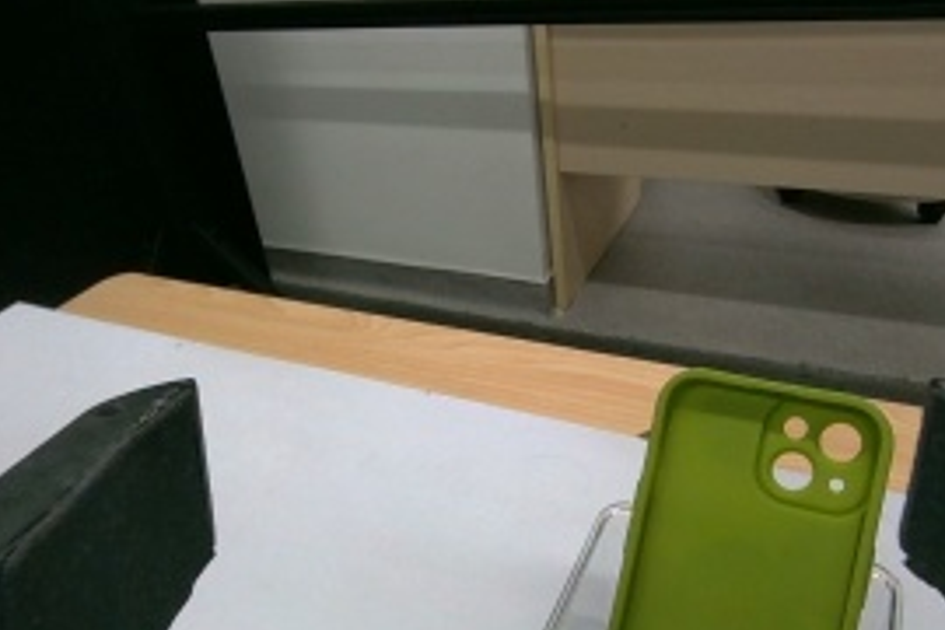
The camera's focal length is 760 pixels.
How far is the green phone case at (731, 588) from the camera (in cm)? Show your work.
Physical span ≈ 7.4 cm
Edge pixels: (625, 567), (859, 613)
Span in pixels = sqrt((859 - 625)^2 + (613 - 567)^2) = 238 px
Distance from the camera = focal length * physical span / span in pixels = 760 * 7.4 / 238 = 23.6 cm
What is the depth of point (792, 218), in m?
1.94
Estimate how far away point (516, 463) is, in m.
0.41
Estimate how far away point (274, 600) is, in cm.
35.1
